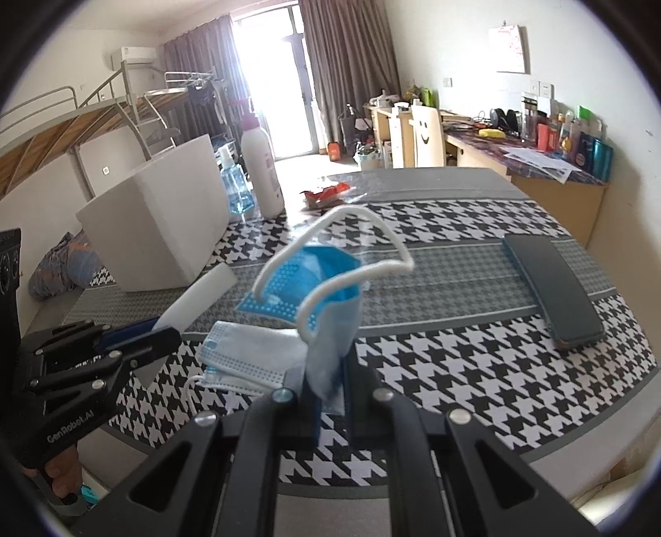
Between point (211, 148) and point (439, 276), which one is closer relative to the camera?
point (439, 276)

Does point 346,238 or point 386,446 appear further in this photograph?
point 346,238

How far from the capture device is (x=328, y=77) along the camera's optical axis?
2.630 m

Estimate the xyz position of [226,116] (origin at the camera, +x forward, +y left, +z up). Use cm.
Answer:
(274.1, 145.9, 229.3)

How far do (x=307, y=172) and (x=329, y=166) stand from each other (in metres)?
0.296

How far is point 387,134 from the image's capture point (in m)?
2.203

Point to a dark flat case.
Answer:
(552, 285)

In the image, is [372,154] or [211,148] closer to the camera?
[211,148]

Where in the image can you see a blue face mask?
(322, 289)

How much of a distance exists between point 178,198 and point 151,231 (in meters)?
0.054

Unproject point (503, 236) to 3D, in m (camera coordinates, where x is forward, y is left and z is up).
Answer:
(0.272, -0.225, 0.060)

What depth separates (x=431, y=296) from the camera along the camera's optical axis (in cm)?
22.1

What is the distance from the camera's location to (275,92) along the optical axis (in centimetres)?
288.3

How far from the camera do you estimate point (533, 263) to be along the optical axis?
0.681 ft

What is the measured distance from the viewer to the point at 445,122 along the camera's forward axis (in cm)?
93.8

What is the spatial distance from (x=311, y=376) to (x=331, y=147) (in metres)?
3.429

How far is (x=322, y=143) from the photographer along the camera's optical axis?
135.15 inches

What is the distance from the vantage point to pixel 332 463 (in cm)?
13.0

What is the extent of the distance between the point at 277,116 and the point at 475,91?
2921mm
